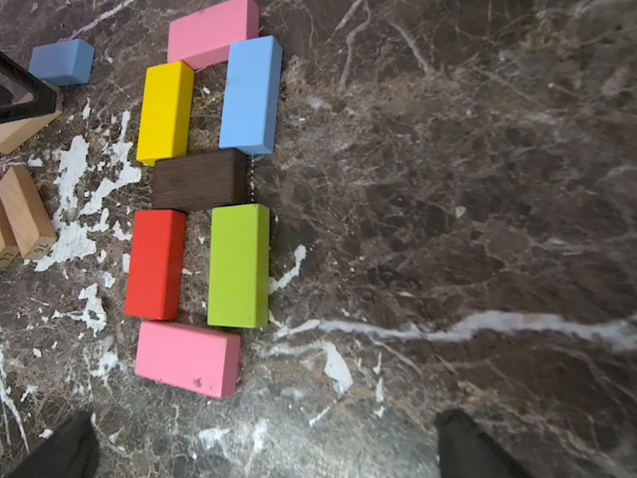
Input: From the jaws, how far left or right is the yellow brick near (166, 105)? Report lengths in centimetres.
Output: 6.5 to the left
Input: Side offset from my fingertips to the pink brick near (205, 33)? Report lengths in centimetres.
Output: 3.9 to the left
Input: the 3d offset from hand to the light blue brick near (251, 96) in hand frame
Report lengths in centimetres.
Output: 0.9 to the left, 4.4 up and 16.1 forward
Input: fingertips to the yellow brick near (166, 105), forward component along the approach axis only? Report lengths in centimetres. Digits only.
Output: 18.9
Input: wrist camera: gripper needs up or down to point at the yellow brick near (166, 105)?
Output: up
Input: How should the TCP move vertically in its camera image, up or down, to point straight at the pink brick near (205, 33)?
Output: up
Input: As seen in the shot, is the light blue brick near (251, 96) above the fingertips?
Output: yes
